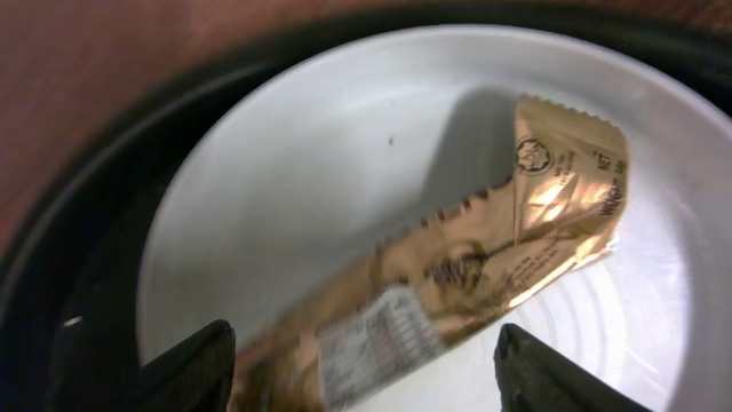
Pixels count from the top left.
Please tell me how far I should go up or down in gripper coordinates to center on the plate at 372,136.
Move the gripper 4 cm up.

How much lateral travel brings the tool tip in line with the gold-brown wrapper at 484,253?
3 cm right, roughly.

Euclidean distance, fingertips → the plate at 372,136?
Roughly 6 cm.

